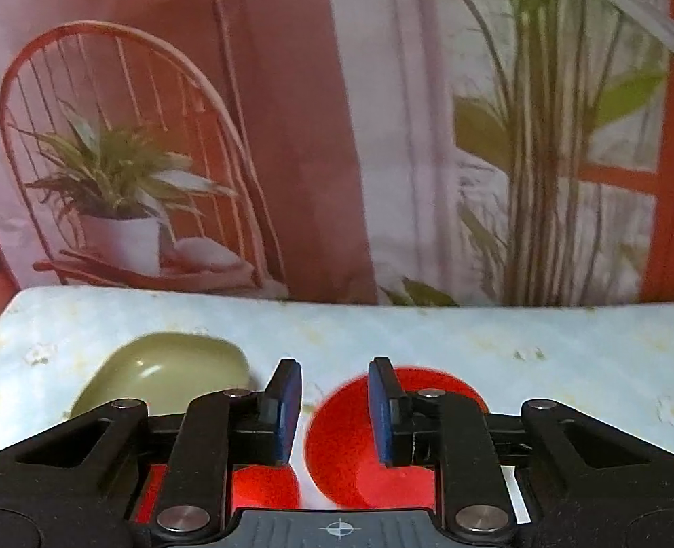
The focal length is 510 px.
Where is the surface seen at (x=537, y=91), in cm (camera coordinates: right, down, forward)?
(16.4, -14.8, 37.3)

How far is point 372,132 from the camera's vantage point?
0.443m

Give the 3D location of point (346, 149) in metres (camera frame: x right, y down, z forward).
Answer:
(0.009, -0.115, 0.462)

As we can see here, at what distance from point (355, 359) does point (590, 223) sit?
24.6 cm

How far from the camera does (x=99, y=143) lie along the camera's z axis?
53.6cm

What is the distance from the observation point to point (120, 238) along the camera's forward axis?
61.4 cm

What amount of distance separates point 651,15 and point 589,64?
0.229ft

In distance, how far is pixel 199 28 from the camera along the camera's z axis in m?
0.420

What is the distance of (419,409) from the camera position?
0.321 ft

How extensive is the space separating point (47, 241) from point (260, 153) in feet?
1.360

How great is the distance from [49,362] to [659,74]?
63.1 centimetres

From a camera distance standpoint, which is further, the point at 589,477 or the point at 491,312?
the point at 491,312

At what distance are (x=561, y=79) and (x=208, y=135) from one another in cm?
33.9

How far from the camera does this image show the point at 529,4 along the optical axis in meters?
0.333

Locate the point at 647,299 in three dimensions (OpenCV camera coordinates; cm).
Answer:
(30.9, 2.8, 43.9)

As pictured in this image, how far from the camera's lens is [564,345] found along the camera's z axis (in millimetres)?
396

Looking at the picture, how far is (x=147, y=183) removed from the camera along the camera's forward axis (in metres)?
0.551

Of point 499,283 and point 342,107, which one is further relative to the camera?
point 499,283

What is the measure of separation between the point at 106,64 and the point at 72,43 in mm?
55

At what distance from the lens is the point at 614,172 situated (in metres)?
0.389

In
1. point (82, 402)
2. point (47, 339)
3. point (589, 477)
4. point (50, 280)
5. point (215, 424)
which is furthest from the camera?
point (50, 280)

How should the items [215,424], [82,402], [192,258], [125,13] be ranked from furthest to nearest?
[192,258], [125,13], [82,402], [215,424]

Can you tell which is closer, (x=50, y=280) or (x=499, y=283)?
(x=499, y=283)
